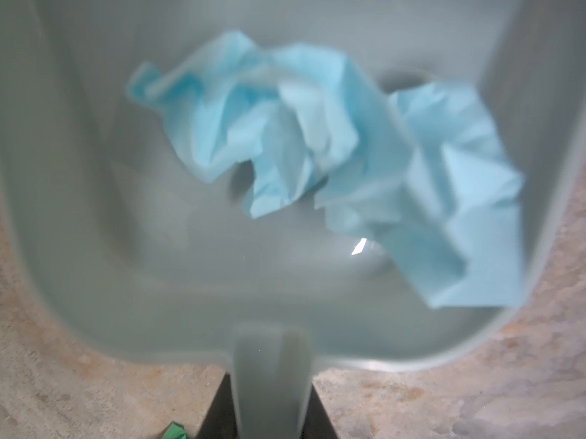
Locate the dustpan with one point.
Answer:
(74, 247)

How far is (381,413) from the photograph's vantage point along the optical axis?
0.415ft

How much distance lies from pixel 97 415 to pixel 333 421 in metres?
0.13

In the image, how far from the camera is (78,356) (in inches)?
3.85

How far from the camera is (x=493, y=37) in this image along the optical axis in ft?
0.23

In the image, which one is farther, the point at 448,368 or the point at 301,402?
the point at 448,368

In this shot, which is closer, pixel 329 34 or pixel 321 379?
pixel 329 34

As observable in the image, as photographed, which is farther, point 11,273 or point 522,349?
point 522,349

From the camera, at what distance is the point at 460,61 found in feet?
0.24

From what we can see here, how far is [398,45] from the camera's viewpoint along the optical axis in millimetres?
69

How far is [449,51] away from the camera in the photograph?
71 millimetres

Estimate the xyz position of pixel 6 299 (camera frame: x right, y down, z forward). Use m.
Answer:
(-0.116, 0.030, 0.084)

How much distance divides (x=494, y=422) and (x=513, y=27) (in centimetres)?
16.3

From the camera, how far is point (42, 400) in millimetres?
107

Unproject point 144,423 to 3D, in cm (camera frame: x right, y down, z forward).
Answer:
(-8.0, 10.3, 11.9)

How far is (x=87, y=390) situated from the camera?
4.19 inches

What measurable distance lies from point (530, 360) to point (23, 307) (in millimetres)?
217

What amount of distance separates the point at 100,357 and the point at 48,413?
0.06 metres
